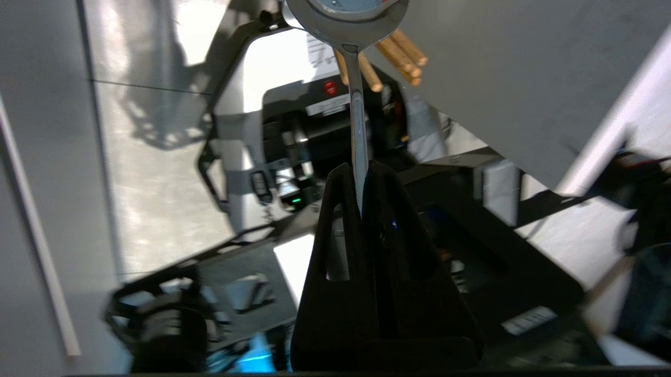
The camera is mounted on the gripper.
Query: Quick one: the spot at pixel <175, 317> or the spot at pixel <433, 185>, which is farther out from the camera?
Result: the spot at pixel <433, 185>
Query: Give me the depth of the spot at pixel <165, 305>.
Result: roughly 17.0 inches
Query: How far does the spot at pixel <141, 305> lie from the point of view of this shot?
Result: roughly 17.0 inches
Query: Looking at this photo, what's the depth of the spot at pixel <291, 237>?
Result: roughly 17.7 inches
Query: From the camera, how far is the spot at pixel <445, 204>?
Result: roughly 17.9 inches
